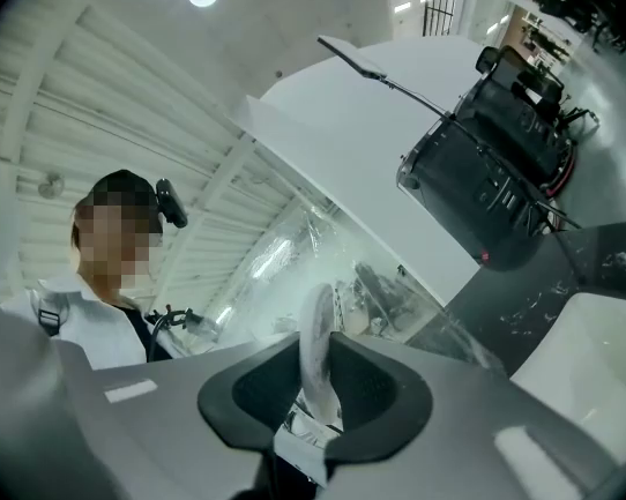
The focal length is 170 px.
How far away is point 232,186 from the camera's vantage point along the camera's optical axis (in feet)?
6.888

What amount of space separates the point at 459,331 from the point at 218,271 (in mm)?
3818

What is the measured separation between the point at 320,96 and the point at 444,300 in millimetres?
2356

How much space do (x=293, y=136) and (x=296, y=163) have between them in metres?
0.191

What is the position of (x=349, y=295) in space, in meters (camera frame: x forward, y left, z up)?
(2.766, -0.592, -0.737)

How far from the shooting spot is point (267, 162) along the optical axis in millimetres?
2192

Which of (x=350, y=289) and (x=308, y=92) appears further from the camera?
(x=350, y=289)

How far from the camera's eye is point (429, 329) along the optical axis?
0.363m

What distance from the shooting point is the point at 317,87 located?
5.575 feet

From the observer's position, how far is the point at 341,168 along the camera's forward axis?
83.6 centimetres

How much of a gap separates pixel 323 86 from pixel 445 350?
103.35 inches

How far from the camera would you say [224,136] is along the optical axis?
4.975 ft

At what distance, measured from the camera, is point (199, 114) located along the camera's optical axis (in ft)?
3.825

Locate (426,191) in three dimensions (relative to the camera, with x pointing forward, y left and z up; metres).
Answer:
(0.922, -0.694, 0.361)

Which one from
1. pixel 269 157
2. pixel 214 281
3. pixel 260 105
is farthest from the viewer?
pixel 214 281

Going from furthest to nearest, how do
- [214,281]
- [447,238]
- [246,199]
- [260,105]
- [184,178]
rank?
[214,281] → [246,199] → [184,178] → [260,105] → [447,238]

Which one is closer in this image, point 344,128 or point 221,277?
point 344,128

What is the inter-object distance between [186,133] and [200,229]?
4.355ft

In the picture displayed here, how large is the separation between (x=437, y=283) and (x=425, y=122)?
1.605 metres

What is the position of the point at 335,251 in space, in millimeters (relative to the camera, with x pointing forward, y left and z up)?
(4284, -557, -29)

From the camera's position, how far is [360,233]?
13.798ft

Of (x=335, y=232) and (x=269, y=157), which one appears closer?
(x=269, y=157)

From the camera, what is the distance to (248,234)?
321.6cm
